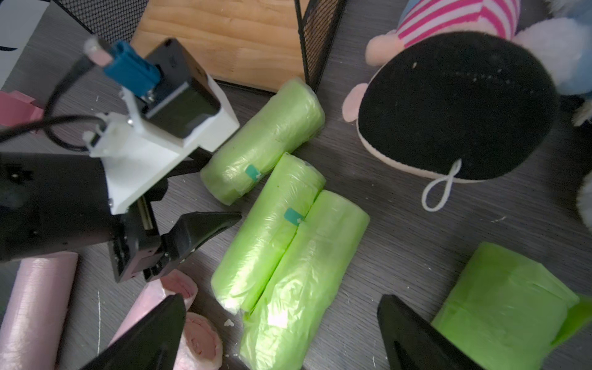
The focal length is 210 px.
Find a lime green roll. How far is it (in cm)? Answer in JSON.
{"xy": [294, 184], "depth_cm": 18.3}
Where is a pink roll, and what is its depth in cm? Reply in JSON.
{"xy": [40, 319], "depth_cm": 23.9}
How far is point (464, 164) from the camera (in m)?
0.129
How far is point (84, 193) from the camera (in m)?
0.124
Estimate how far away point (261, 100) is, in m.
0.258
